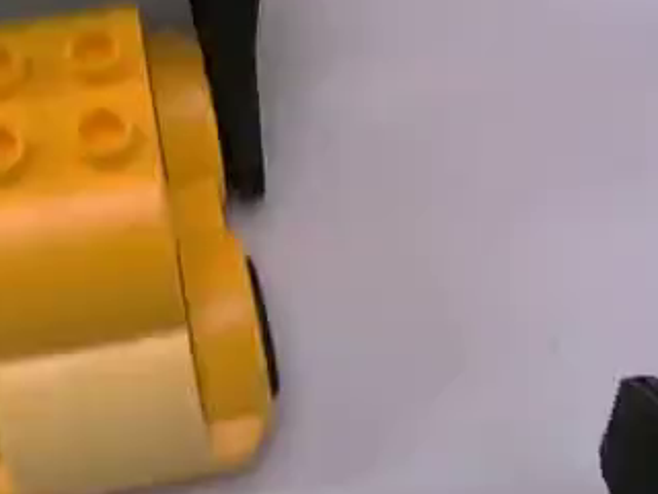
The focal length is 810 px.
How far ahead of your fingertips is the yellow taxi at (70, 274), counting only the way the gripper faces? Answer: The fingertips would draw level with the yellow taxi at (70, 274) after a forward move of 0.031 meters.
